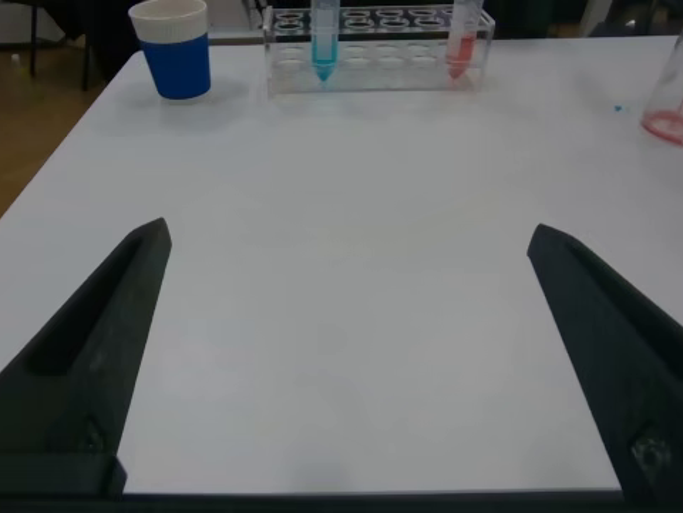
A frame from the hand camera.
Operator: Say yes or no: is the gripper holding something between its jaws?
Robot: No, there is nothing between the jaws.
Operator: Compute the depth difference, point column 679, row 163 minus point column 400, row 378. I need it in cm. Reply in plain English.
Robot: The depth of point column 679, row 163 exceeds that of point column 400, row 378 by 16.2 cm.
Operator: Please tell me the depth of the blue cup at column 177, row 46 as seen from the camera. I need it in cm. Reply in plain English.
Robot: In this image, the depth of the blue cup at column 177, row 46 is roughly 43.7 cm.
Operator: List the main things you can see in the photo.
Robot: Paper cup, clear rack, two tubes, clear container, white table, gripper jaws
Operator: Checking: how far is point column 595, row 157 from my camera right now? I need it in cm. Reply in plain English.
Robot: The estimated depth of point column 595, row 157 from the camera is 42.1 cm.
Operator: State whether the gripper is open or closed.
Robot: Open
